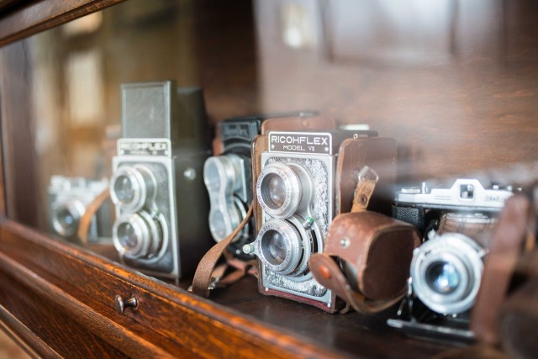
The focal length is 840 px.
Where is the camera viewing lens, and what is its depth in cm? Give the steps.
Position in the image: (282, 188)
Opposite edges: (261, 208), (304, 169)
Size in pixels = √((304 - 261)² + (208 - 169)²) = 58 px
Actual size ≈ 4.6 cm
Distance from the camera = focal length × actual size / size in pixels = 840 × 4.6 / 58 = 66.6 cm
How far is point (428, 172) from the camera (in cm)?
74.5
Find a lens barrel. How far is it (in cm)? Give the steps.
Position in the image: (447, 272)
Opposite edges: (440, 313), (454, 233)
Size in pixels = √((454 - 440)² + (313 - 233)²) = 81 px
Actual size ≈ 5.5 cm
Distance from the camera = focal length × actual size / size in pixels = 840 × 5.5 / 81 = 57.0 cm
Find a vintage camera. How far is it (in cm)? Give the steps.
Position in the image: (160, 180)
Opposite edges: (160, 82), (160, 276)
Size in pixels = 276 - 82 = 194 px
Actual size ≈ 18.2 cm
Distance from the camera = focal length × actual size / size in pixels = 840 × 18.2 / 194 = 78.8 cm
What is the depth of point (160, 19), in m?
0.936
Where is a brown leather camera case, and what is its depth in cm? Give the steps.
Position in the image: (345, 199)
Opposite edges: (341, 307), (348, 139)
Size in pixels = √((348 - 341)² + (307 - 139)²) = 168 px
Actual size ≈ 13.4 cm
Distance from the camera = focal length × actual size / size in pixels = 840 × 13.4 / 168 = 67.0 cm
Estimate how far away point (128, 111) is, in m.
0.823
